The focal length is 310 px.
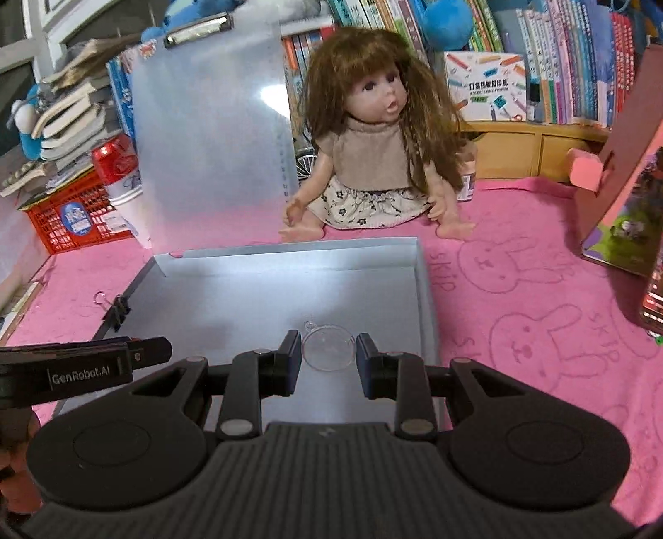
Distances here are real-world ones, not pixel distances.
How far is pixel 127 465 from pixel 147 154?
0.43m

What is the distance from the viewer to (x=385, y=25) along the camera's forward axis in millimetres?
332

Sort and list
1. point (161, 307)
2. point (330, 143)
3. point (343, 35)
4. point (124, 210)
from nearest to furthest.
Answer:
1. point (343, 35)
2. point (161, 307)
3. point (330, 143)
4. point (124, 210)

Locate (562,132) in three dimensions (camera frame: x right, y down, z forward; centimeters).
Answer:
(33.6, -18.7, 31.8)

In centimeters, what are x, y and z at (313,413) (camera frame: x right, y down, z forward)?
(-0.9, 10.1, 19.2)

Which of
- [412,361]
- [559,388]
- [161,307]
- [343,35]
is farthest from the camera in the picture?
[161,307]

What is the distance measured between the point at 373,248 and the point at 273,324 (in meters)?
0.11

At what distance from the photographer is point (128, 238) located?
472 mm

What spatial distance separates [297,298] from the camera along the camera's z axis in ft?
0.91

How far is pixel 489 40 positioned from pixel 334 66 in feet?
0.91

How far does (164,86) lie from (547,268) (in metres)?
0.52

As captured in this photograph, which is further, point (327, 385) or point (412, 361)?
point (327, 385)

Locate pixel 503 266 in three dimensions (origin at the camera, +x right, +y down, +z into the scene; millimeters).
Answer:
(172, 3, 268)

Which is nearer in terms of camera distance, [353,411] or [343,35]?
[353,411]

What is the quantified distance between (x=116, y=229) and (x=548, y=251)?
0.66 m

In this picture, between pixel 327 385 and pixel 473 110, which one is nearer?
pixel 327 385

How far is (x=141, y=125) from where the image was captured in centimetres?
34.9

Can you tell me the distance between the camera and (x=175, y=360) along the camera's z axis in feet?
0.80

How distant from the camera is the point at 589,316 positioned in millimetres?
198

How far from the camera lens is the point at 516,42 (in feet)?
0.94

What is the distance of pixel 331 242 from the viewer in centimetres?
28.9

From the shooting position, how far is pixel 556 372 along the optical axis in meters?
0.17

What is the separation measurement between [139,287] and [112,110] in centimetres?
29.4
